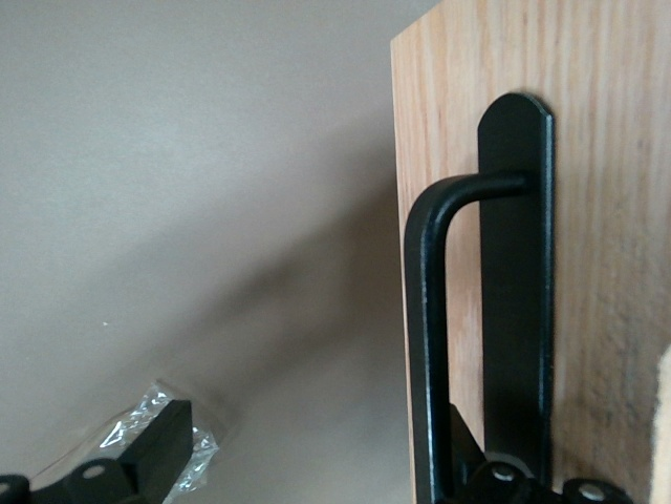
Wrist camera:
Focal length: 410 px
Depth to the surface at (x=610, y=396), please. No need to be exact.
~4 in

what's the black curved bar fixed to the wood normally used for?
gripping to pull something open

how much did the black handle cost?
the photo doesn't show what it cost, so i can't tell.

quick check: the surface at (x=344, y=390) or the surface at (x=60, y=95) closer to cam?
The surface at (x=60, y=95)

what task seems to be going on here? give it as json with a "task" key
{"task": "reaching for or pulling a black handle on a wooden panel"}

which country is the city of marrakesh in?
morocco

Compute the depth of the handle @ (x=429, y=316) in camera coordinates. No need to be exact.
~4 in

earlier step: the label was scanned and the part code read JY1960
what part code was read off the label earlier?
JY1960

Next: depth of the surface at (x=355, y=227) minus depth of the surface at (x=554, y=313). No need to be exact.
~10 in

